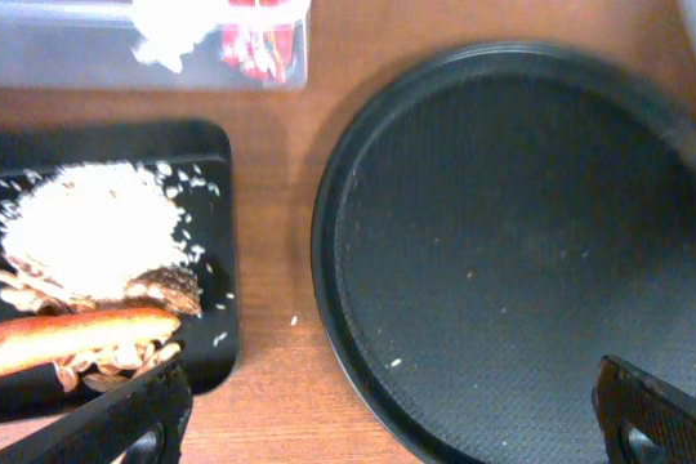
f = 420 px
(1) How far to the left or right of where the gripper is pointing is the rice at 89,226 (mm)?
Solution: Approximately 217 mm left.
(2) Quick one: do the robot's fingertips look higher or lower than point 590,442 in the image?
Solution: In the image, the robot's fingertips appear higher than point 590,442.
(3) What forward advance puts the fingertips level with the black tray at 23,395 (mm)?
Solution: 125 mm along the approach axis.
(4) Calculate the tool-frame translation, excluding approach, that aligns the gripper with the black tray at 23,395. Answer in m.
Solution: Move 0.242 m left and 0.142 m down.
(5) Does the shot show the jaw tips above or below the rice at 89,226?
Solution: The jaw tips appear below the rice at 89,226 in the shot.
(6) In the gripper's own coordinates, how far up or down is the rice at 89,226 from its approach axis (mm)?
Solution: Shift 53 mm down.
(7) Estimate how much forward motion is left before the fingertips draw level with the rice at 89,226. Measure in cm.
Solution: Approximately 19.6 cm.
